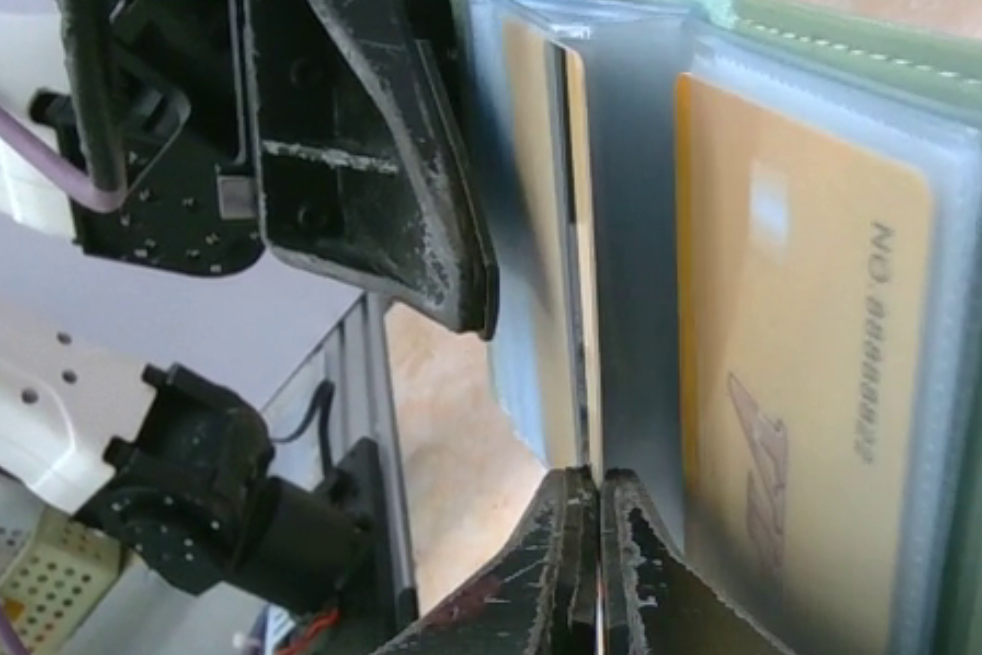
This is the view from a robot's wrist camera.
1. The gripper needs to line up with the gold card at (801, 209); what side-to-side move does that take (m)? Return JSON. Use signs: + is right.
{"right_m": 0.022}
